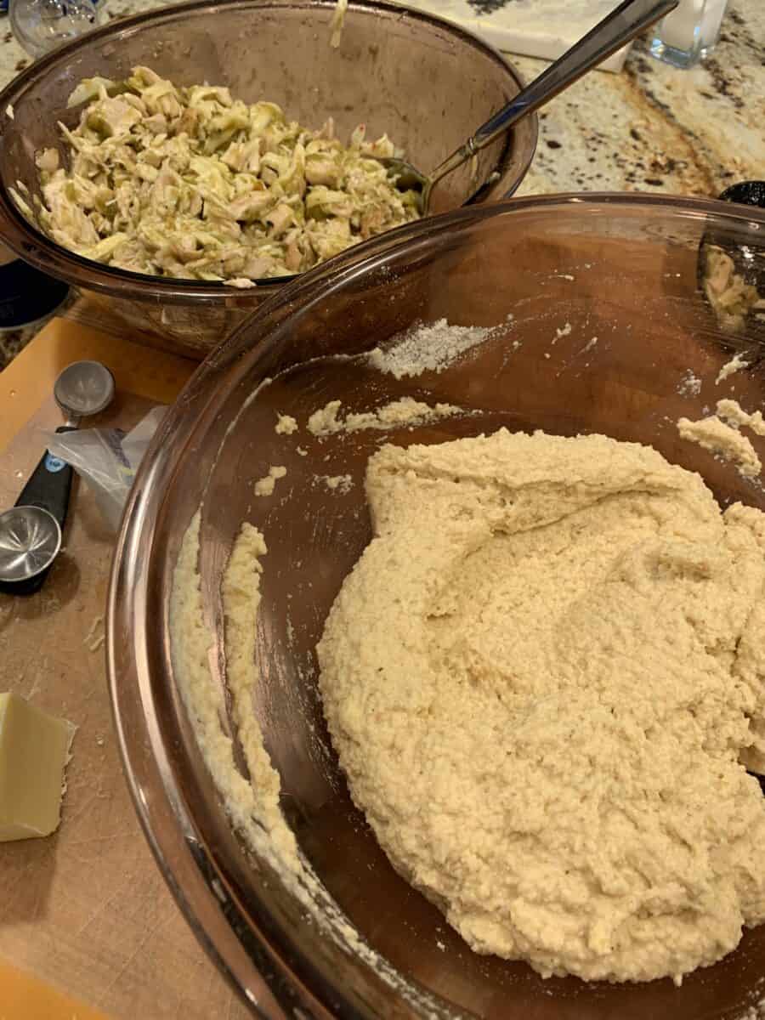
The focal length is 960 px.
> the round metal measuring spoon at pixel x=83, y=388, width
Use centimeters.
~3.0cm
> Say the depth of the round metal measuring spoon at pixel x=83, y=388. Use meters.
~0.474m
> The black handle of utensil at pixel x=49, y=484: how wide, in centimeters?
~2.0cm
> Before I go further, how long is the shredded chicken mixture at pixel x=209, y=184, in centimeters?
~19.0cm
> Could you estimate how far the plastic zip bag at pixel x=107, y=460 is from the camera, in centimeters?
~43.5cm
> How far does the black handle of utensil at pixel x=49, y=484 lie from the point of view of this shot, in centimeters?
~44.5cm
